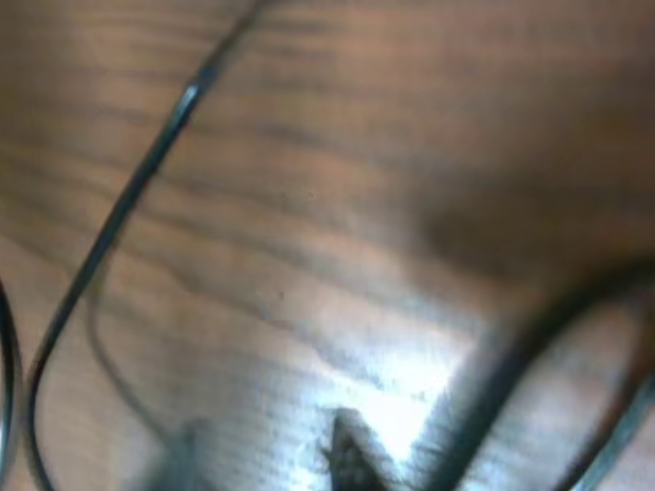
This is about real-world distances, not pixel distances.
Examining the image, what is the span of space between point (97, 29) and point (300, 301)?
105 mm

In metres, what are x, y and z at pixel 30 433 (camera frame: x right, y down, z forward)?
(-0.110, 0.070, 0.197)

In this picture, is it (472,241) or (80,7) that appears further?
(80,7)

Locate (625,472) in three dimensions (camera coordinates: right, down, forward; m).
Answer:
(0.059, 0.046, 0.121)

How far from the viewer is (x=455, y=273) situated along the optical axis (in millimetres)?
132

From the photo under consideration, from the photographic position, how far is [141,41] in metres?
0.16

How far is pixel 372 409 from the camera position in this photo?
5.60 inches

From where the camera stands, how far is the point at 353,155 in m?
0.14

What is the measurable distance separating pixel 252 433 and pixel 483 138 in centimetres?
9.7

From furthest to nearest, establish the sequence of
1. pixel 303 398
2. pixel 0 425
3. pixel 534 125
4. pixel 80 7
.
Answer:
pixel 0 425, pixel 80 7, pixel 303 398, pixel 534 125

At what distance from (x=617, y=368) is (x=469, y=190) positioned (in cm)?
4.6

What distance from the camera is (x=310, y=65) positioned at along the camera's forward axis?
0.14 metres

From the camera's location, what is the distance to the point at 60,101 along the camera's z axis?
0.586 feet

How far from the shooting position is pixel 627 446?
0.397ft

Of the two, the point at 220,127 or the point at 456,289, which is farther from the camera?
the point at 220,127

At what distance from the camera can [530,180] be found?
0.12 metres

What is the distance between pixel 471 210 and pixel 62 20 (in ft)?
0.46

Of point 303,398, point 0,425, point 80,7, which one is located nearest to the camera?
point 303,398

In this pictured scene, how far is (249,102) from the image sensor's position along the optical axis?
0.15 metres

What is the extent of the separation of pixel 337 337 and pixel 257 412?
34 mm

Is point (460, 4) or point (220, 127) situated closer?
point (460, 4)

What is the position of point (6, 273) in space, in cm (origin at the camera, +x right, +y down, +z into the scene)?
(-11.8, 1.0, 19.6)

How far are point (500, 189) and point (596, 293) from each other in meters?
0.03
